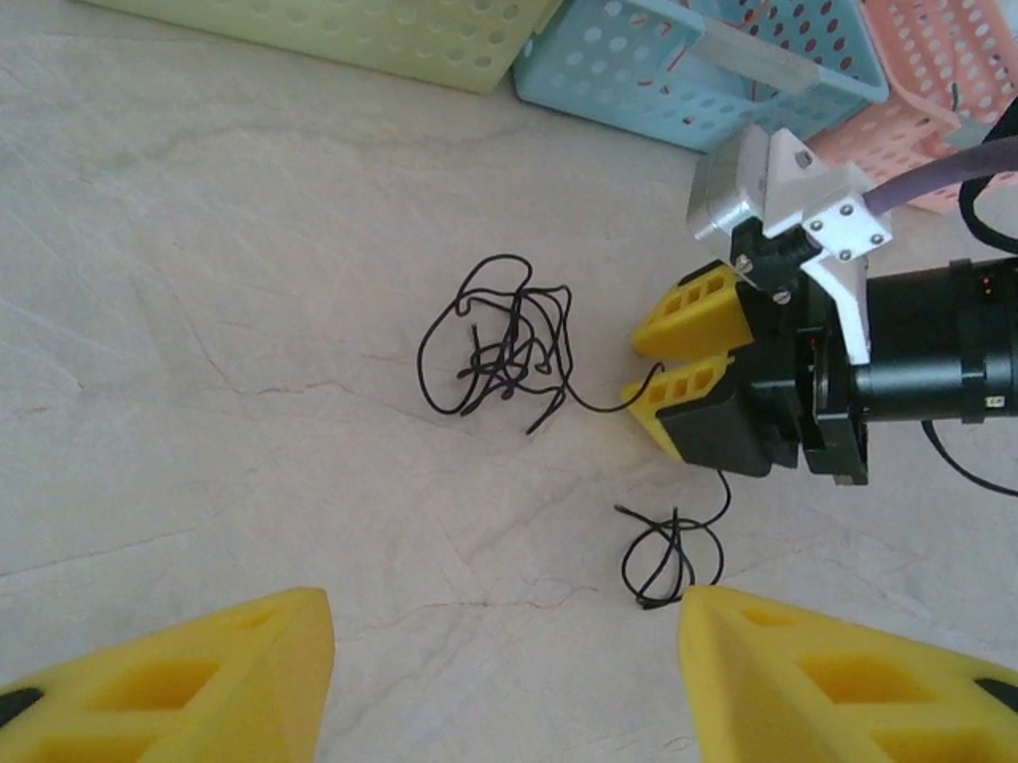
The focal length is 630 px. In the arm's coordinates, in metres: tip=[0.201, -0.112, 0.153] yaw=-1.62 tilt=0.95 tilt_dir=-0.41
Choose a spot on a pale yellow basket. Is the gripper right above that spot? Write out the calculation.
Pale yellow basket: at (457, 43)
Spot straight below the gripper: (316, 640)
Offset right in the picture ≈ 0.028 m
Offset up in the picture ≈ 0.255 m
Picture right, in the arm's axes = (cos(yaw), sin(yaw)) = (cos(-1.62), sin(-1.62)) = (-0.049, -0.999)
Picture up, in the arm's axes = (-sin(yaw), cos(yaw)) = (0.999, -0.049)
Move = offset right · picture right + offset up · picture up = 0.028 · (-0.049, -0.999) + 0.255 · (0.999, -0.049) = (0.253, -0.040) m
Goal = tip + move = (0.201, -0.112) + (0.253, -0.040) = (0.454, -0.152) m
Length of the move = √(0.253² + (-0.040)²) = 0.256 m
Lined up (within 0.02 m)? 0.256 ≥ 0.02, so no
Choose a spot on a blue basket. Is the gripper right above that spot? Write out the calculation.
Blue basket: at (662, 70)
Spot straight below the gripper: (316, 640)
Offset right in the picture ≈ 0.131 m
Offset up in the picture ≈ 0.268 m
Picture right, in the arm's axes = (cos(yaw), sin(yaw)) = (cos(-1.62), sin(-1.62)) = (-0.049, -0.999)
Picture up, in the arm's axes = (-sin(yaw), cos(yaw)) = (0.999, -0.049)
Move = offset right · picture right + offset up · picture up = 0.131 · (-0.049, -0.999) + 0.268 · (0.999, -0.049) = (0.261, -0.144) m
Goal = tip + move = (0.201, -0.112) + (0.261, -0.144) = (0.462, -0.256) m
Length of the move = √(0.261² + (-0.144)²) = 0.298 m
Lined up (within 0.02 m)? 0.298 ≥ 0.02, so no
